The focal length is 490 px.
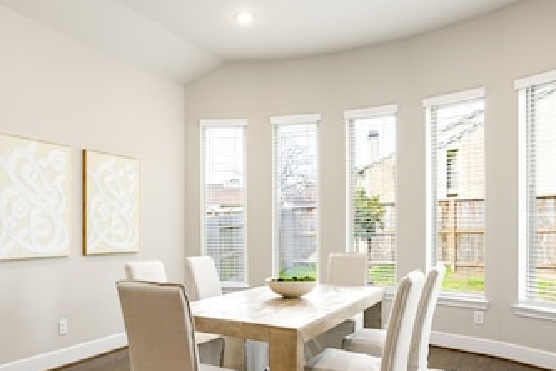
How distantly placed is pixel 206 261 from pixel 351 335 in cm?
128

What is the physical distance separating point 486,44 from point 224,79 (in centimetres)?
263

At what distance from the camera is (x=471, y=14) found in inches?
189

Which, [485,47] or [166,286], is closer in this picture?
[166,286]

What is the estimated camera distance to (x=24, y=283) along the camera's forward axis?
144 inches

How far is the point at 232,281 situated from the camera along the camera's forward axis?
5.61 meters

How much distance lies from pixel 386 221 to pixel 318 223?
70 cm

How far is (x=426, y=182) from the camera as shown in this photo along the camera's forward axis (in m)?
5.03

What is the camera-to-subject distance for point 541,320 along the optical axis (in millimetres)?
4316

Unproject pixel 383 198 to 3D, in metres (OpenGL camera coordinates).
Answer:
(1.06, -0.15, -5.28)

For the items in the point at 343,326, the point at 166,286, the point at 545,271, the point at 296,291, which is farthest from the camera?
the point at 545,271

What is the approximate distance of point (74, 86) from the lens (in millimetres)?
4276

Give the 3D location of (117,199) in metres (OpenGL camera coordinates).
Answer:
(-1.56, -0.14, -4.62)

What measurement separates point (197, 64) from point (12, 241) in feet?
9.41

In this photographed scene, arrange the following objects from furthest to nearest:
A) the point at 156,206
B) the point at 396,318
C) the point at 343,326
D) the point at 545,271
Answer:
the point at 156,206, the point at 545,271, the point at 343,326, the point at 396,318

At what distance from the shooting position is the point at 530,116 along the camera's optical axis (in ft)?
15.2

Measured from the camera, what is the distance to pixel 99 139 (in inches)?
177

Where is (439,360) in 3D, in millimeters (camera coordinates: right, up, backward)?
(1399, -1544, -4398)

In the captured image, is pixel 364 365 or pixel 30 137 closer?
pixel 364 365

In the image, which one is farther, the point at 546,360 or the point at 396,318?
the point at 546,360

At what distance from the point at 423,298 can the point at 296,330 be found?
37.1 inches

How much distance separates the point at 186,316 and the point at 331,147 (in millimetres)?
3744

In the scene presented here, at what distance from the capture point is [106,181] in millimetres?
4491
